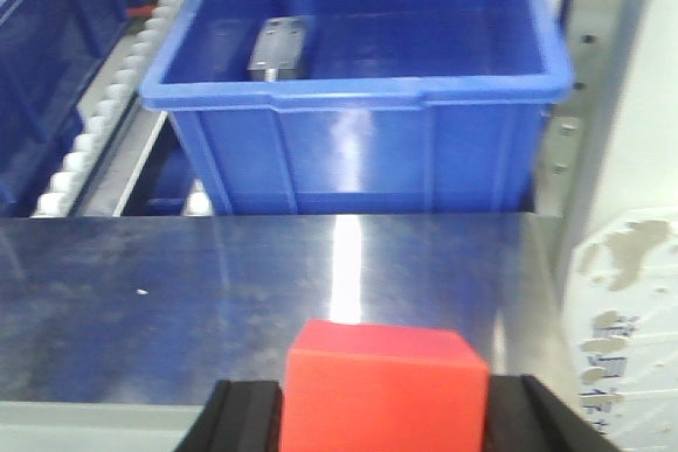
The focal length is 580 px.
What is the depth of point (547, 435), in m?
0.090
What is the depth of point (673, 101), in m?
0.738
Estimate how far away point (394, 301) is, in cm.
48.3
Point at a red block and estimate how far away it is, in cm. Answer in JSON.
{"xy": [386, 402], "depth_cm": 9.4}
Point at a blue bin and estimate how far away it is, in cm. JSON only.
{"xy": [414, 111], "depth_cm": 48.8}
